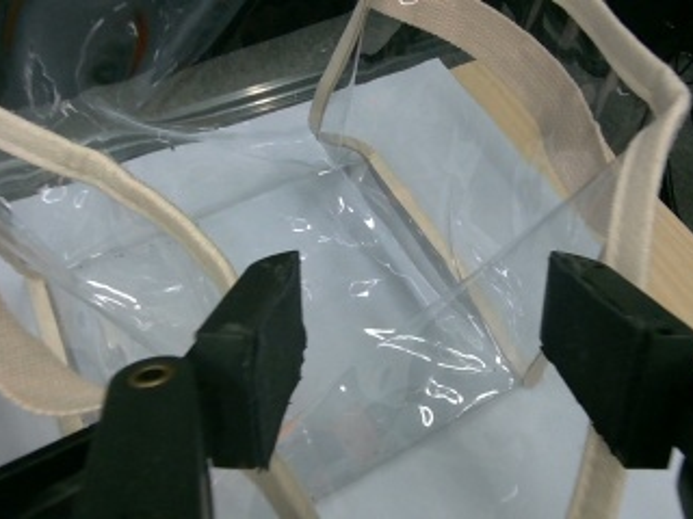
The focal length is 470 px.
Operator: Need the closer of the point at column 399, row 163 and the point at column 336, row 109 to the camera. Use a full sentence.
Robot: In the depth comparison of the point at column 399, row 163 and the point at column 336, row 109, the closer one is the point at column 336, row 109.
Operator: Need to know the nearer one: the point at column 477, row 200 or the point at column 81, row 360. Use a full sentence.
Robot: Comparing the point at column 477, row 200 with the point at column 81, row 360, the nearer to the camera is the point at column 81, row 360.
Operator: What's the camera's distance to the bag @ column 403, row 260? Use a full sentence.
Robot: The bag @ column 403, row 260 lies at roughly 32.6 cm from the camera.
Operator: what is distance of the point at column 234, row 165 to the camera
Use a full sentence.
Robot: Measured from the camera, the point at column 234, row 165 is 35.6 cm away.
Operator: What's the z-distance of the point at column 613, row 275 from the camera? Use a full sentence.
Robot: The point at column 613, row 275 appears at a camera distance of 8.5 cm.
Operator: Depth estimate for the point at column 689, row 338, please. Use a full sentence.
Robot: Relative to the camera, the point at column 689, row 338 sits at a depth of 6.4 cm.
